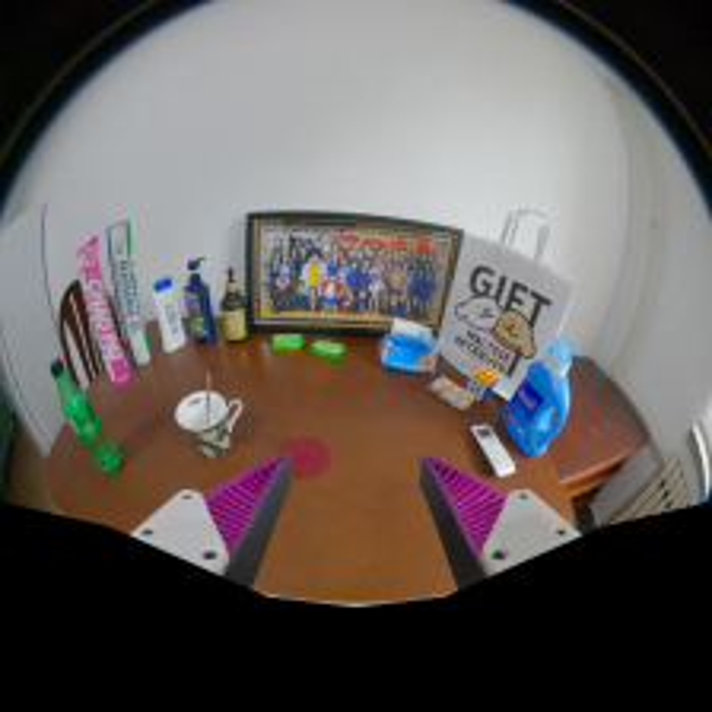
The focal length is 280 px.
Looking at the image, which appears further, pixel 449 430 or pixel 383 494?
pixel 449 430

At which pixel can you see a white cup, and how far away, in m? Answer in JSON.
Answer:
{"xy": [208, 414], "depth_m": 0.443}

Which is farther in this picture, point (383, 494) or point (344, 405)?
point (344, 405)

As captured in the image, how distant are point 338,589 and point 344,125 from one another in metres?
1.003

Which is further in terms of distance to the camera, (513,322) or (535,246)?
(535,246)

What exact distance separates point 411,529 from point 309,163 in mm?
873

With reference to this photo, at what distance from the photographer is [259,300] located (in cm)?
76.4

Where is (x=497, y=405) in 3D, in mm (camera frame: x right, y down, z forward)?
(351, 125, 623)

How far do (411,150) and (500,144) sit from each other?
321 millimetres

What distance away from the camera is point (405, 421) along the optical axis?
563 mm

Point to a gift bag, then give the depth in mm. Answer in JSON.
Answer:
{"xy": [513, 309], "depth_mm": 564}

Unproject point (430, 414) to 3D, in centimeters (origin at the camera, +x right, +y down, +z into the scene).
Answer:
(16.2, 13.0, 58.4)

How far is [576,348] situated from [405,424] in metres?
1.143

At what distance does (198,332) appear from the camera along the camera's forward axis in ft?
2.276

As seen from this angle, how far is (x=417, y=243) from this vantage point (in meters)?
0.743

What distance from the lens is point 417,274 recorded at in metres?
0.783

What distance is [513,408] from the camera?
537mm

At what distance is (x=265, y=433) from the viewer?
497 mm

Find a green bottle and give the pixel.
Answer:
[84,424]

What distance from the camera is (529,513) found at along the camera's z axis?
76mm
